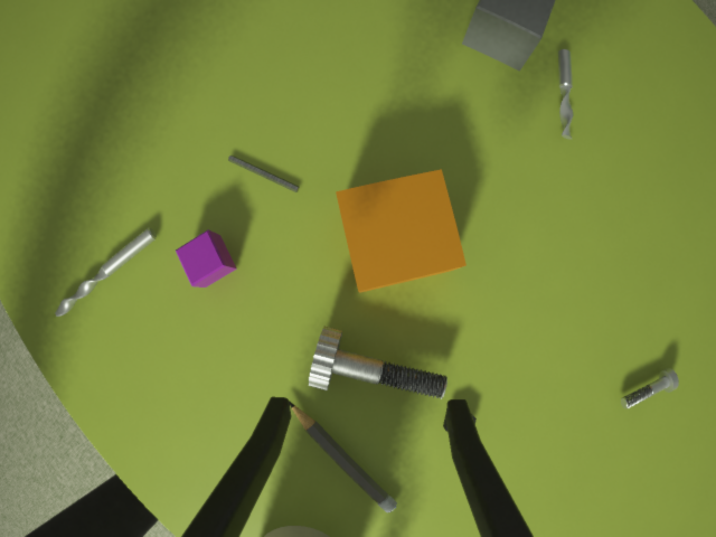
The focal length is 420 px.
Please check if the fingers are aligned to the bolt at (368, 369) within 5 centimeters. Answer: yes
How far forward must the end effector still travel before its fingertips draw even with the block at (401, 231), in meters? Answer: 0.100 meters
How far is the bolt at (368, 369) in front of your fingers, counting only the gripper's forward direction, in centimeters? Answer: 8.1 centimeters
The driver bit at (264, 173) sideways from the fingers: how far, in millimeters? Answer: left 78 millimeters
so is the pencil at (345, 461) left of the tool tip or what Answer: yes
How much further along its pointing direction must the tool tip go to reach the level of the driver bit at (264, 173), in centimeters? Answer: 15.2 centimeters
